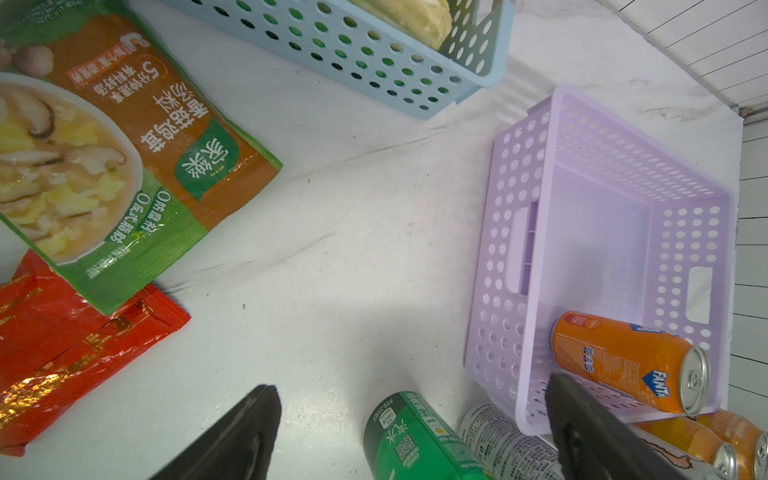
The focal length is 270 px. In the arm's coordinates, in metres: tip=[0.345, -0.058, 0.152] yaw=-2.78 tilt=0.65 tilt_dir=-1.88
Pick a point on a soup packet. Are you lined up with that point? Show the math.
Soup packet: pixel (129, 167)
Spot straight below the gripper: (325, 312)
Gap right in the image ≈ -0.114 m
Gap up in the image ≈ 0.093 m
Image right, in the arm's axes = (cos(yaw), sin(yaw)) = (cos(-2.78), sin(-2.78)) = (-0.935, -0.354)
Image up, in the arm's axes = (-sin(yaw), cos(yaw)) = (0.354, -0.935)
Move = gap right × image right + gap up × image up = -0.114 × (-0.935, -0.354) + 0.093 × (0.354, -0.935) = (0.140, -0.047) m
New position = tip + move = (0.345, -0.058) + (0.140, -0.047) = (0.485, -0.105) m
Length of the move = √(0.140² + (-0.047)²) = 0.148 m
Lined up (within 0.02 m)? 0.148 ≥ 0.02, so no
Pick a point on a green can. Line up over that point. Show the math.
Green can: pixel (412, 445)
Spot straight below the gripper: (325, 312)
Gap right in the image ≈ 0.046 m
Gap up in the image ≈ -0.076 m
Image right, in the arm's axes = (cos(yaw), sin(yaw)) = (cos(-2.78), sin(-2.78)) = (-0.935, -0.354)
Image up, in the arm's axes = (-sin(yaw), cos(yaw)) = (0.354, -0.935)
Move = gap right × image right + gap up × image up = 0.046 × (-0.935, -0.354) + (-0.076) × (0.354, -0.935) = (-0.070, 0.055) m
New position = tip + move = (0.345, -0.058) + (-0.070, 0.055) = (0.275, -0.003) m
Length of the move = √((-0.070)² + 0.055²) = 0.089 m
Already lined up (within 0.02 m)? 0.089 ≥ 0.02, so no
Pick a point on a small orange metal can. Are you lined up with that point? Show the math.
Small orange metal can: pixel (630, 357)
Spot straight below the gripper: (325, 312)
Gap right in the image ≈ 0.244 m
Gap up in the image ≈ -0.042 m
Image right, in the arm's axes = (cos(yaw), sin(yaw)) = (cos(-2.78), sin(-2.78)) = (-0.935, -0.354)
Image up, in the arm's axes = (-sin(yaw), cos(yaw)) = (0.354, -0.935)
Move = gap right × image right + gap up × image up = 0.244 × (-0.935, -0.354) + (-0.042) × (0.354, -0.935) = (-0.243, -0.047) m
New position = tip + move = (0.345, -0.058) + (-0.243, -0.047) = (0.102, -0.105) m
Length of the move = √((-0.243)² + (-0.047)²) = 0.248 m
Lined up (within 0.02 m)? 0.248 ≥ 0.02, so no
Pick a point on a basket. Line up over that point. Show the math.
Basket: pixel (609, 224)
Spot straight below the gripper: (325, 312)
Gap right in the image ≈ 0.373 m
Gap up in the image ≈ 0.077 m
Image right, in the arm's axes = (cos(yaw), sin(yaw)) = (cos(-2.78), sin(-2.78)) = (-0.935, -0.354)
Image up, in the arm's axes = (-sin(yaw), cos(yaw)) = (0.354, -0.935)
Move = gap right × image right + gap up × image up = 0.373 × (-0.935, -0.354) + 0.077 × (0.354, -0.935) = (-0.321, -0.204) m
New position = tip + move = (0.345, -0.058) + (-0.321, -0.204) = (0.024, -0.262) m
Length of the move = √((-0.321)² + (-0.204)²) = 0.380 m
Already lined up (within 0.02 m)? 0.380 ≥ 0.02, so no
